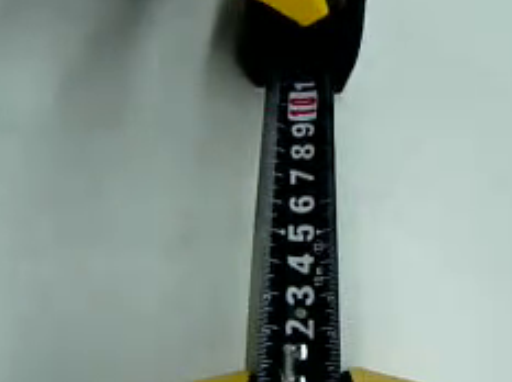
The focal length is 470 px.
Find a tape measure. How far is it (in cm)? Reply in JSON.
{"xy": [295, 363], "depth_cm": 11.5}
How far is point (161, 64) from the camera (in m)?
0.19
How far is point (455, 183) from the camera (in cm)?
16.3
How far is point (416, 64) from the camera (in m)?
0.19
